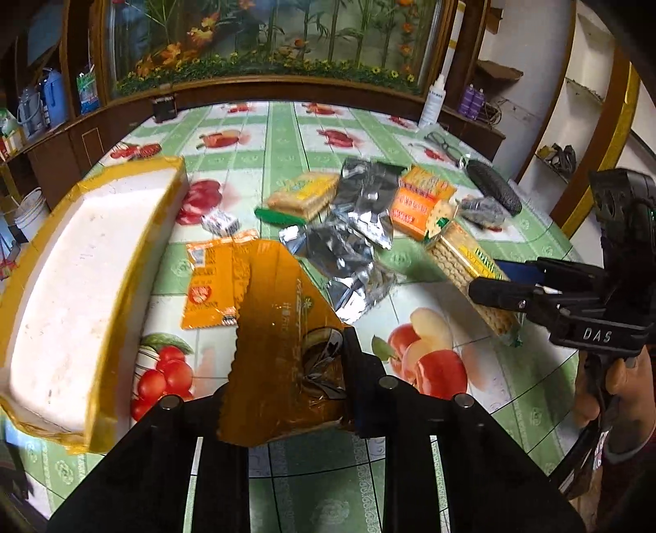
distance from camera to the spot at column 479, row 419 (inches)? 2.1 inches
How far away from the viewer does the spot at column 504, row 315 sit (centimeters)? 13.7 centimeters
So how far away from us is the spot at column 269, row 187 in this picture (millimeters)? 288 millimeters
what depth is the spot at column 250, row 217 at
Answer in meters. 0.250 meters
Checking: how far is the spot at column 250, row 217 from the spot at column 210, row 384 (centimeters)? 16.7 centimeters
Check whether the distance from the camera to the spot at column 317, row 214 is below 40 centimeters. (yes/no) yes
